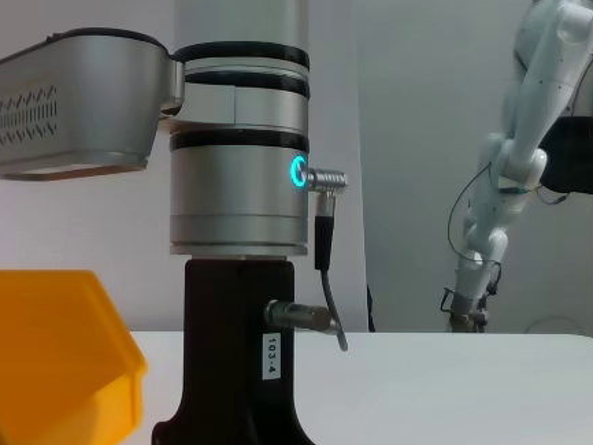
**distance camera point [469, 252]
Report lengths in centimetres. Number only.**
190.7

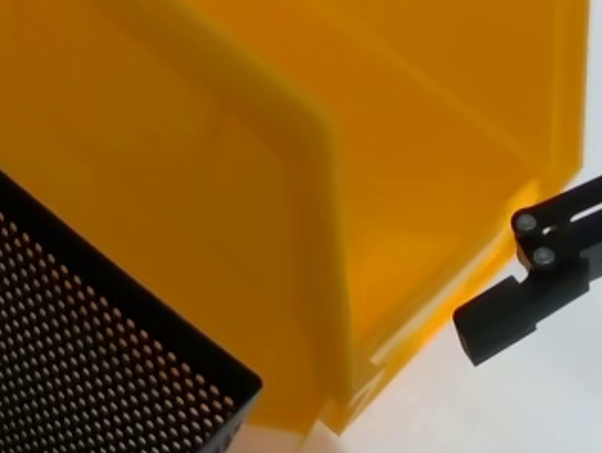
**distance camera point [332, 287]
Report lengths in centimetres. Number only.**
25.1

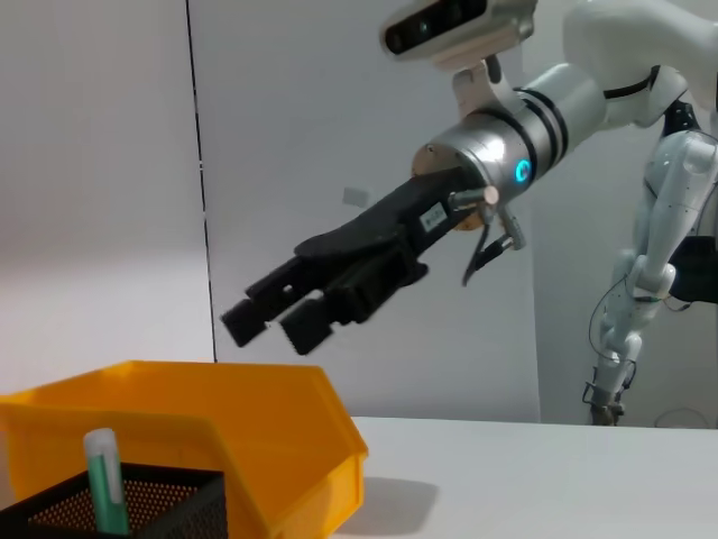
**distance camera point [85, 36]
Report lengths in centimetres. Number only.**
66.3

